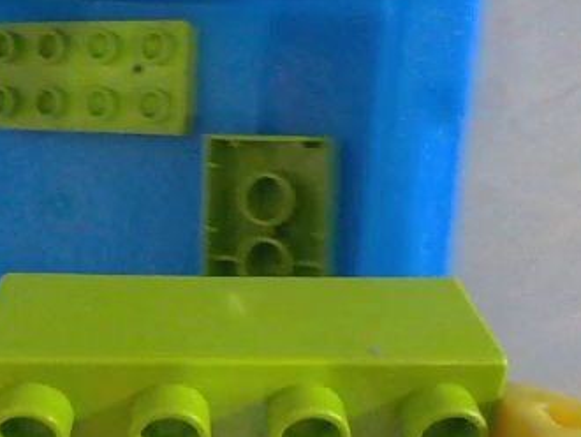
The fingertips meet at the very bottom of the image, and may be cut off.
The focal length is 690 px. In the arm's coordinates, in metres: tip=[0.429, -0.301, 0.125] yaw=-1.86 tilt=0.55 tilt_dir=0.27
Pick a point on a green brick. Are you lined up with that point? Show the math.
Green brick: at (268, 184)
Spot straight below the gripper: (235, 426)
Offset right in the image: about -0.015 m (measured in the arm's xy plane; from this camera angle, the point appears right of the landing spot)
Offset up in the image: about 0.031 m
Image right, in the arm's axes = (cos(yaw), sin(yaw)) = (cos(-1.86), sin(-1.86)) = (-0.285, -0.958)
Image up, in the arm's axes = (-sin(yaw), cos(yaw)) = (0.958, -0.285)
Move = offset right * image right + offset up * image up = -0.015 * (-0.285, -0.958) + 0.031 * (0.958, -0.285) = (0.034, 0.006) m
Goal = tip + move = (0.429, -0.301) + (0.034, 0.006) = (0.463, -0.295) m
Length of the move = sqrt(0.034^2 + 0.006^2) = 0.035 m
Lined up (within 0.02 m)? 0.035 >= 0.02, so no
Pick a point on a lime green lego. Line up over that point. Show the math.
Lime green lego: at (162, 418)
Spot straight below the gripper: (235, 426)
Offset right in the image: about -0.002 m
Offset up in the image: about 0.007 m
Image right, in the arm's axes = (cos(yaw), sin(yaw)) = (cos(-1.86), sin(-1.86)) = (-0.285, -0.958)
Image up, in the arm's axes = (-sin(yaw), cos(yaw)) = (0.958, -0.285)
Move = offset right * image right + offset up * image up = -0.002 * (-0.285, -0.958) + 0.007 * (0.958, -0.285) = (0.007, 0.000) m
Goal = tip + move = (0.429, -0.301) + (0.007, 0.000) = (0.436, -0.301) m
Length of the move = sqrt(0.007^2 + 0.000^2) = 0.007 m
Lined up before the move (within 0.02 m)? 0.007 < 0.02, so yes
